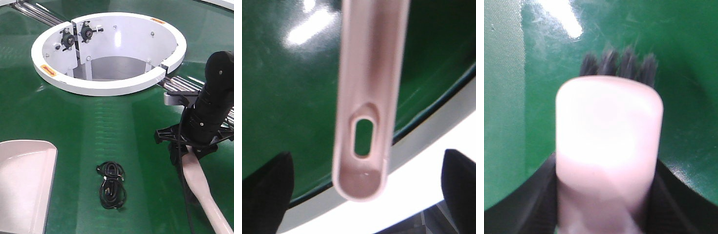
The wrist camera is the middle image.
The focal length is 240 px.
gripper pushed 5 centimetres where it points... still short of the dustpan at pixel x=367, y=73?
no
In the wrist camera, up or down from the end effector centerline, how far is the dustpan at pixel x=367, y=73?
That's 4 centimetres up, gripper frame.
